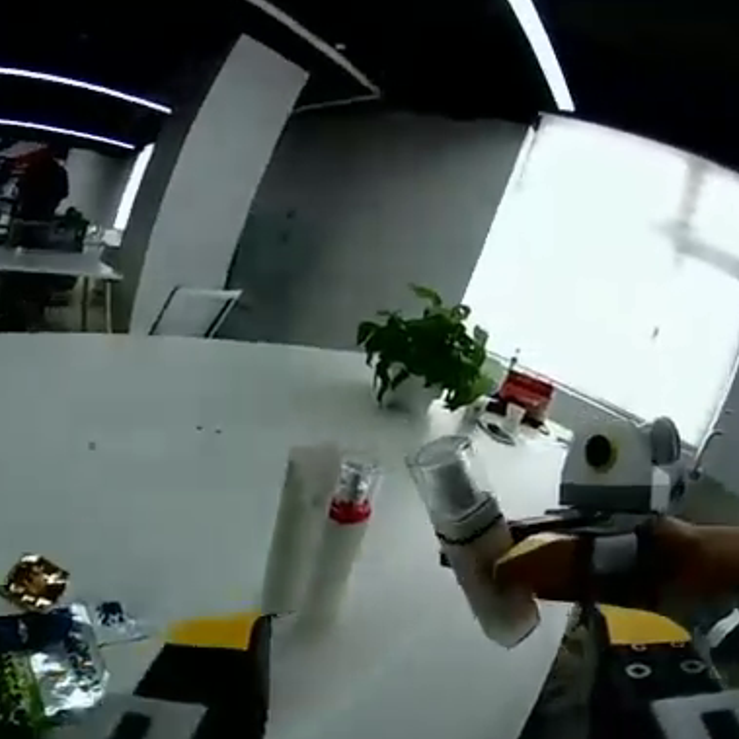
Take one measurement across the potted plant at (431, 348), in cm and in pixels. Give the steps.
Real size: about 34.7 cm
Edges: (363, 348), (484, 348)
Apparent size = 484 - 363 = 121 px
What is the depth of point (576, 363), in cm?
242.6
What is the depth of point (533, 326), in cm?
252.2
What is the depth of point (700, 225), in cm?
190.6
